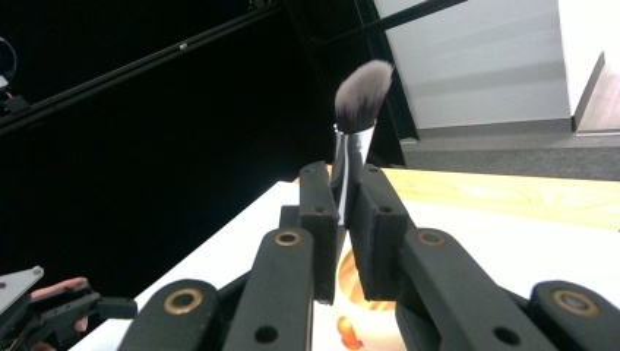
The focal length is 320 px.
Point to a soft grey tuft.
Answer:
(361, 95)

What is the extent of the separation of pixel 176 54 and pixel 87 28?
0.836 feet

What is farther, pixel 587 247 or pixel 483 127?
pixel 483 127

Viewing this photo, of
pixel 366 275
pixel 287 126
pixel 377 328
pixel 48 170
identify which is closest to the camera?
pixel 366 275

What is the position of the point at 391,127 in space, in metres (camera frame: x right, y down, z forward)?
(0.358, -0.206, 1.392)

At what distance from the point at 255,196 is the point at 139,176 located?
0.445 m

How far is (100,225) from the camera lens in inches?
39.37

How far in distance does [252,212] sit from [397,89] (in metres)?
1.487

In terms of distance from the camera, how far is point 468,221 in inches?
13.86

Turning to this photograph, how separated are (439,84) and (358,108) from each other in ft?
5.895

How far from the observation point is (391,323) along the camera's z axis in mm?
182

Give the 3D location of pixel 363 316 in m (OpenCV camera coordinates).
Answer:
(0.033, 0.085, 0.191)

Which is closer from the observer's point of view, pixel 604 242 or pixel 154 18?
pixel 604 242

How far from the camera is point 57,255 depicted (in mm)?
944

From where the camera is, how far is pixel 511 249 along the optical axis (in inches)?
11.77

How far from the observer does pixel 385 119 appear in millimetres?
1382

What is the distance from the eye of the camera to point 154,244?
3.622ft

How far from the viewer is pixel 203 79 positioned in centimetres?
115.4
